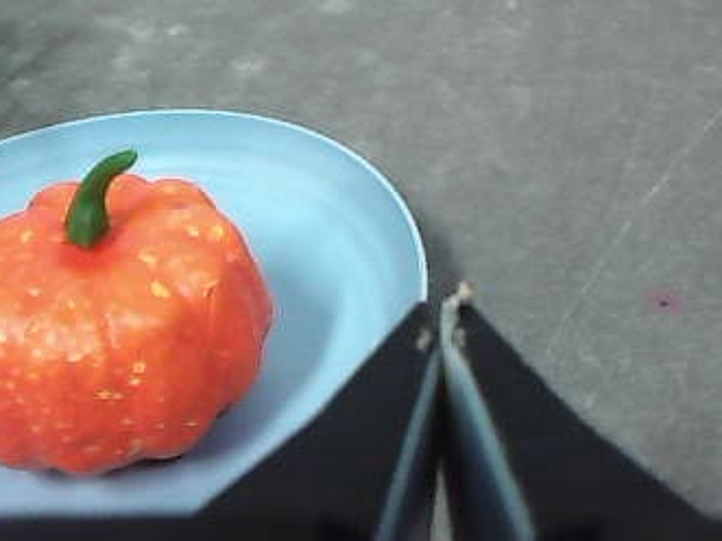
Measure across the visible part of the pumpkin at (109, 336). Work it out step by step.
True size ≈ 7.9 cm
Edge pixels: (50, 185), (157, 460)
Size in pixels = √((157 − 50)² + (460 − 185)²) = 295 px
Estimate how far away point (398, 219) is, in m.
0.30
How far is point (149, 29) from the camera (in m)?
0.46
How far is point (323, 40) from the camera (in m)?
0.44
